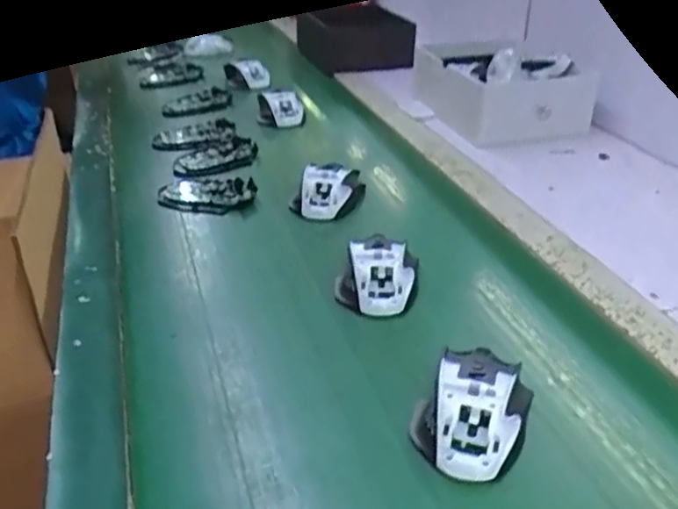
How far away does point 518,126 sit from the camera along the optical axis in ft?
2.918

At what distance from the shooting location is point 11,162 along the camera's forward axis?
3.098 feet

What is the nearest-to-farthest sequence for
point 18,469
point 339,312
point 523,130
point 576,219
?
1. point 339,312
2. point 18,469
3. point 576,219
4. point 523,130

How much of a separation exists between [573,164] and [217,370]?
0.582 m

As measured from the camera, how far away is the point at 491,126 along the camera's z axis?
0.878 m

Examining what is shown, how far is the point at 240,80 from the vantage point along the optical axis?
1108mm

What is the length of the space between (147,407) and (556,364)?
1.046 feet

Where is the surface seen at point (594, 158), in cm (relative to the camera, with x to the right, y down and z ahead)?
(35.0, -13.2, 86.5)

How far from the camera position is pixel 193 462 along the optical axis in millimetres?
420

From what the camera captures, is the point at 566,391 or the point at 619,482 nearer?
the point at 619,482

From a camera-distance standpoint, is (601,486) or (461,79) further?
(461,79)

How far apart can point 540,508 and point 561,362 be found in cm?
14.5

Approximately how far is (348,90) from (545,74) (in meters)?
0.364

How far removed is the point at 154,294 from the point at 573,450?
0.390 m

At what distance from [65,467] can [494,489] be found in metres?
0.281

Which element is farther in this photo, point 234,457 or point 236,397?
point 236,397

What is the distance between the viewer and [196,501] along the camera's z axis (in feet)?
1.292

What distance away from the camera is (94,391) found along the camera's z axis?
1.582 feet

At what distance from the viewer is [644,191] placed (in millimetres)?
781

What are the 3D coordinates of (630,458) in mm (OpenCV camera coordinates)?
(194, 136, 420)

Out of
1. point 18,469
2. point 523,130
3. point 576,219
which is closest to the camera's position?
point 18,469

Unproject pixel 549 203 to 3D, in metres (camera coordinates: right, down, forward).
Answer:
(0.247, -0.060, 0.739)

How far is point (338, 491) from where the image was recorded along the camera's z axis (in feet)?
1.313
